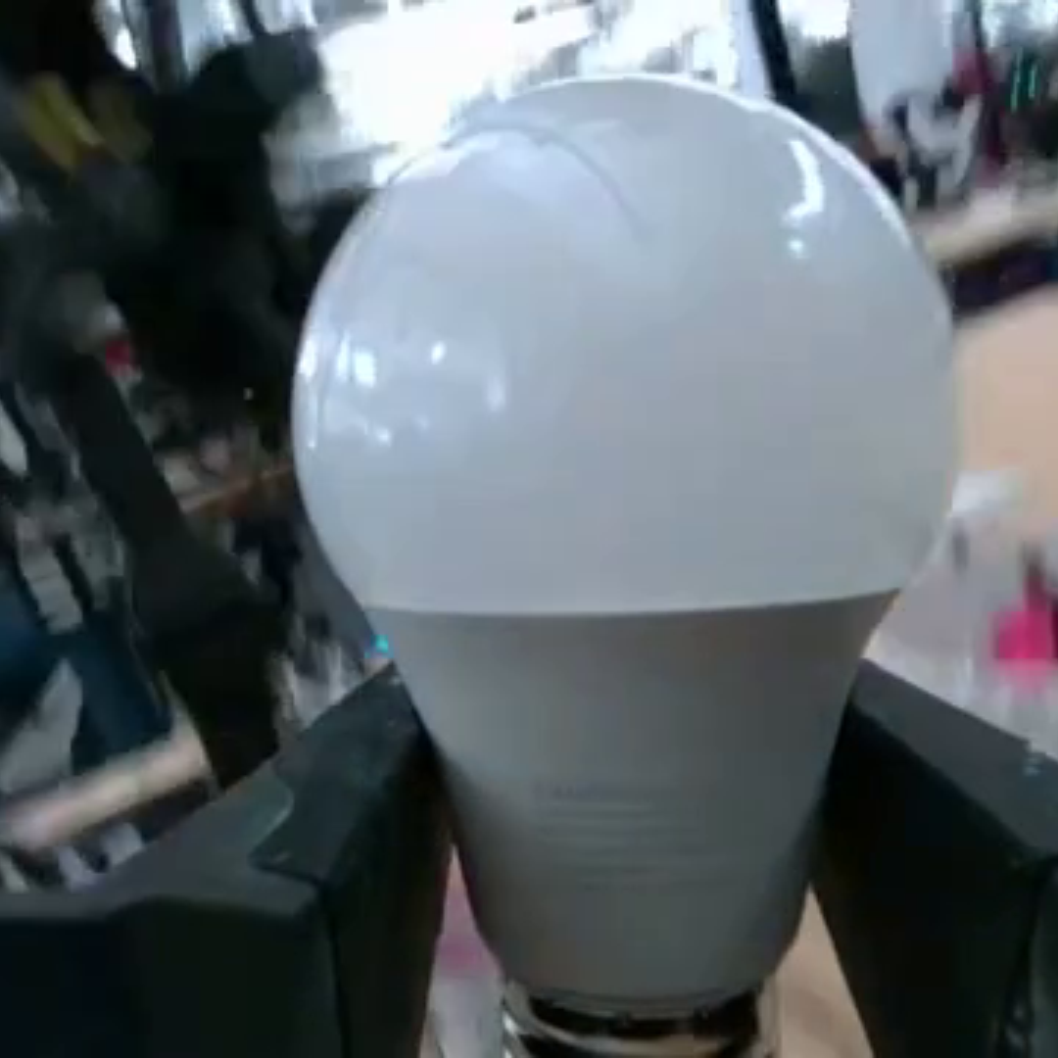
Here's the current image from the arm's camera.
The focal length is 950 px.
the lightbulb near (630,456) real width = 0.048 meters
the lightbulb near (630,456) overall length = 0.068 meters
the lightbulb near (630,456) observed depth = 0.067 meters
